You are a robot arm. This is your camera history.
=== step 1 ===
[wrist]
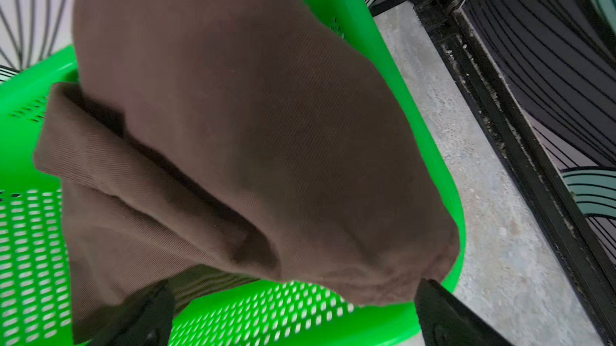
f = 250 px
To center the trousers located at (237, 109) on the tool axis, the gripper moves 2.6 cm to the left and 5.2 cm up.
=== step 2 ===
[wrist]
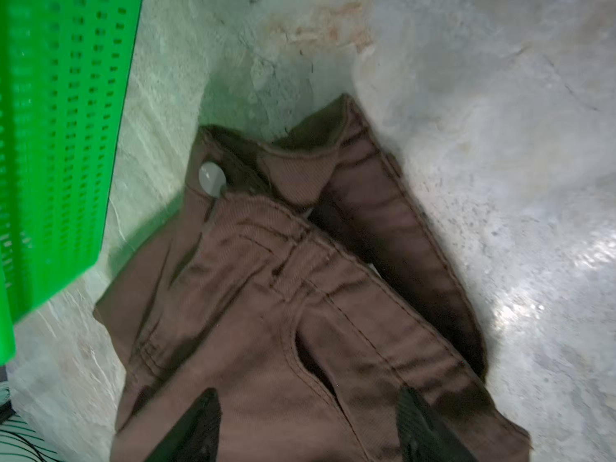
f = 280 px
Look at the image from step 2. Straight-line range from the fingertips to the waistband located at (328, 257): 6.8 cm.
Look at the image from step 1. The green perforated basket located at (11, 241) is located 29.2 cm from the end effector's fingertips.
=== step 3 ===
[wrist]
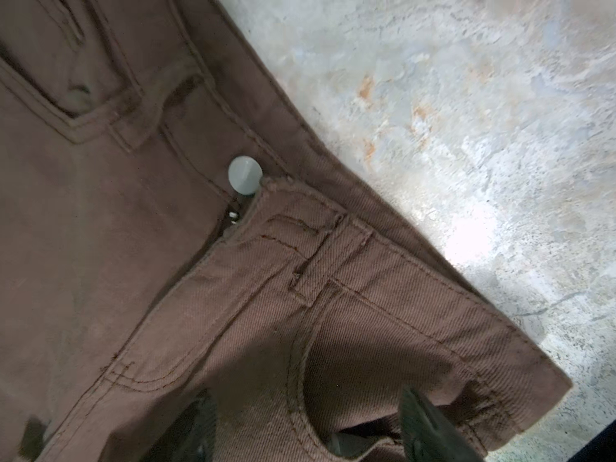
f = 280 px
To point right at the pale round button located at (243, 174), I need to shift 3.1 cm to the left and 5.3 cm up.
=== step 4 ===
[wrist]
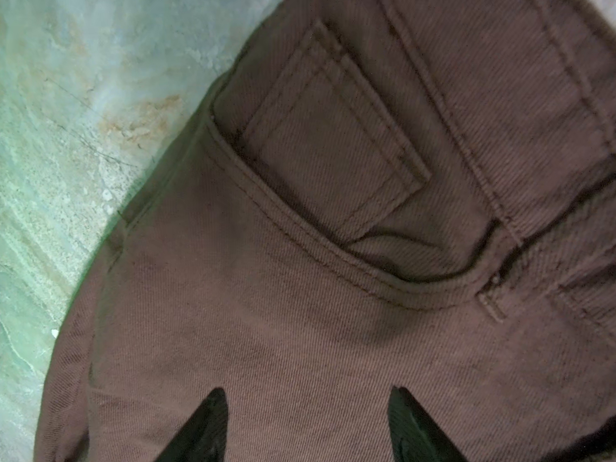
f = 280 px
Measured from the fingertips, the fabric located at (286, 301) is 4.4 cm away.
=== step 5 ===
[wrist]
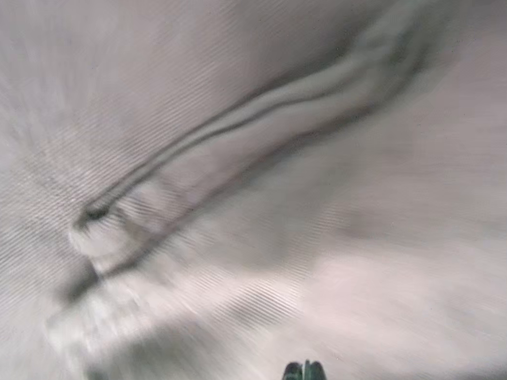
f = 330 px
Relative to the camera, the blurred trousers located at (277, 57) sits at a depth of 13.7 cm.
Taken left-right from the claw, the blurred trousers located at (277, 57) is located 0.8 cm to the left.
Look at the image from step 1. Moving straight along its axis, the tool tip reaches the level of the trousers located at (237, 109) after 5.5 cm.
